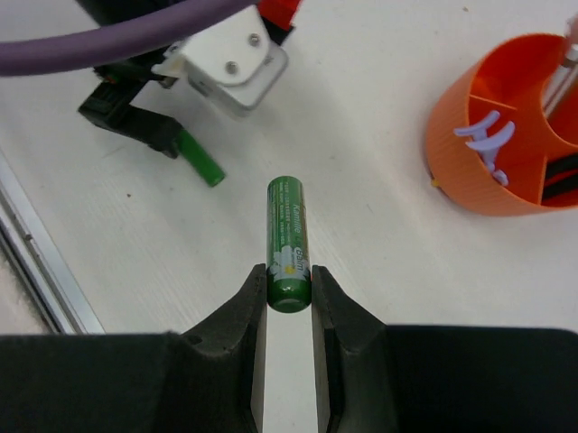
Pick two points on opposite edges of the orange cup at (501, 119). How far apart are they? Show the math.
True size: about 14.1 cm
Endpoints: (501, 44), (501, 216)
Apparent size = 216 - 44 = 172 px
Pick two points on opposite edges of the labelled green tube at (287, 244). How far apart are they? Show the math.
True size: about 1.7 cm
Endpoints: (267, 245), (307, 244)
Apparent size = sqrt((307 - 267)^2 + (245 - 244)^2) = 40 px
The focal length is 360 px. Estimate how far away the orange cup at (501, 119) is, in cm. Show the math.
Distance = focal length * true size / apparent size = 360 * 14.1 / 172 = 29.5 cm
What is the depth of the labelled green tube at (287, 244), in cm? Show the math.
Distance = focal length * true size / apparent size = 360 * 1.7 / 40 = 15.3 cm
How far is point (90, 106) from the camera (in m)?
0.251
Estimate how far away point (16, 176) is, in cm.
31.9
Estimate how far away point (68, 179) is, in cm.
32.4
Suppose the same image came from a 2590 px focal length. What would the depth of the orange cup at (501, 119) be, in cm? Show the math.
Distance = focal length * true size / apparent size = 2590 * 14.1 / 172 = 212.3 cm
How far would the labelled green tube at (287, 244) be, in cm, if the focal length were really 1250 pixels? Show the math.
Distance = focal length * true size / apparent size = 1250 * 1.7 / 40 = 53.1 cm
